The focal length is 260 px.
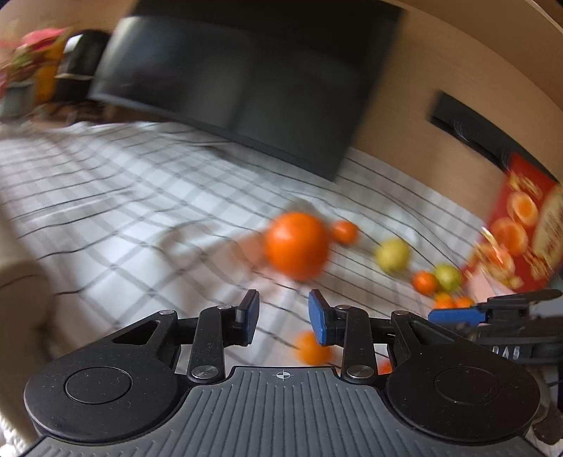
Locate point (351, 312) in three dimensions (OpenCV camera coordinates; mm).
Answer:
(27, 31, 98)

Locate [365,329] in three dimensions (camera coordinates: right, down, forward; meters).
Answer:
(0.029, 0.033, 0.083)

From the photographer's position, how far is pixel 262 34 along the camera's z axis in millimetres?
428

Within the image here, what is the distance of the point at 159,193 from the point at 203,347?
0.317 meters

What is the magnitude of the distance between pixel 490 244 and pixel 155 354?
632 millimetres

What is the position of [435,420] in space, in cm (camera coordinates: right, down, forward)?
(3.3, 4.0, 3.9)

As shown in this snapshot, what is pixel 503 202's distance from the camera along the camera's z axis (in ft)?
1.392

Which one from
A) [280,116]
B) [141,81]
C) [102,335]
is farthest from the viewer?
[141,81]

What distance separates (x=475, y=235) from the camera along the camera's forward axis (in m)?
0.519

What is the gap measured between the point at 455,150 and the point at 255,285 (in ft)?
1.781

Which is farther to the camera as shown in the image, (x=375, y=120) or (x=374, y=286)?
(x=375, y=120)

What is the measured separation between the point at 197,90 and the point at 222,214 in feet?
1.099

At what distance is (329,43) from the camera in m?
0.404

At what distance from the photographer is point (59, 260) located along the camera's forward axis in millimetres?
165

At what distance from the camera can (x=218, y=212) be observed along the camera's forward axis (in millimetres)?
329

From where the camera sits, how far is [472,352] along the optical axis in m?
0.059

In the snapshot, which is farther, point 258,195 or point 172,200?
point 258,195

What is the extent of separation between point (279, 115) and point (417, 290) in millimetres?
394

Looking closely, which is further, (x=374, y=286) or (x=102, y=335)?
(x=374, y=286)

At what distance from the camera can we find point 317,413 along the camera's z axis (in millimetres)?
47

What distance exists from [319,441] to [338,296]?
26.7 cm

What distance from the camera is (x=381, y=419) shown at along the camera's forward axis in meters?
0.043

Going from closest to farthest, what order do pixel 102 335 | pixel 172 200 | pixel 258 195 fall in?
pixel 102 335
pixel 172 200
pixel 258 195
